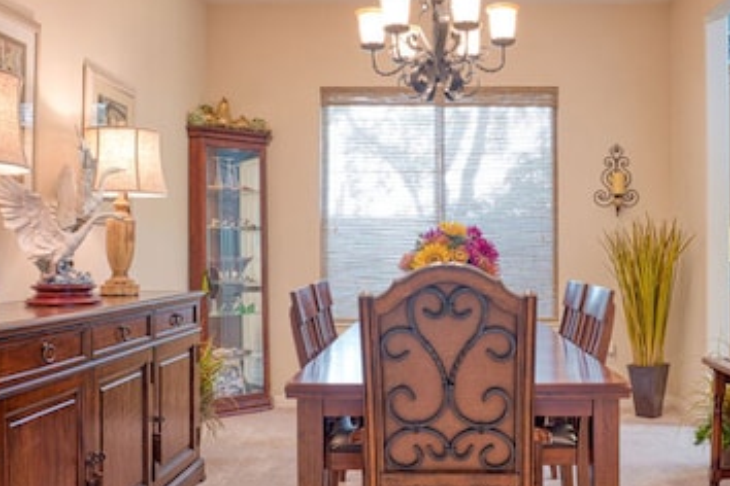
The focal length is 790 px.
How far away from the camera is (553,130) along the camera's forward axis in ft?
19.0

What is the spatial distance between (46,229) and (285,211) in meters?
3.08

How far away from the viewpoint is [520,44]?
581 centimetres

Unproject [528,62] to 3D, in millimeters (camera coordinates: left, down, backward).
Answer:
(-1233, -1352, -5806)

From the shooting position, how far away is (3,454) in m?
2.26

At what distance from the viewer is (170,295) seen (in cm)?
359

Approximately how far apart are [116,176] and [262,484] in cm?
161

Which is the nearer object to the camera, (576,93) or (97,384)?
(97,384)

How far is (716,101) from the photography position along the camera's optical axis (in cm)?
491

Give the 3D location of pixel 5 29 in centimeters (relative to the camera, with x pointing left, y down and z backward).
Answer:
(139, -83, -321)

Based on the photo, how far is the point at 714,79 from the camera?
4.94 metres

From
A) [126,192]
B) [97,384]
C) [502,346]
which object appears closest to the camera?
[502,346]

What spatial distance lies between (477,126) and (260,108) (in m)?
1.63

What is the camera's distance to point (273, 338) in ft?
19.5

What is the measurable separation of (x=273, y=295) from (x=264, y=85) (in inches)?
62.0

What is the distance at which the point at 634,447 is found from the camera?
436cm

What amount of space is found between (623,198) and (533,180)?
68cm

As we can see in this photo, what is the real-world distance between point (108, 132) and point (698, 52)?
374cm

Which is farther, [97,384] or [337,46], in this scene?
[337,46]

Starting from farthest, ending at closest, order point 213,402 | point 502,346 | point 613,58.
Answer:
point 613,58
point 213,402
point 502,346

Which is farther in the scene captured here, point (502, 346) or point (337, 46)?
point (337, 46)

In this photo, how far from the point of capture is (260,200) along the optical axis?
19.1ft

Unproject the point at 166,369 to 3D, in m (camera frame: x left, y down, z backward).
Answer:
(0.85, 0.55, -3.51)
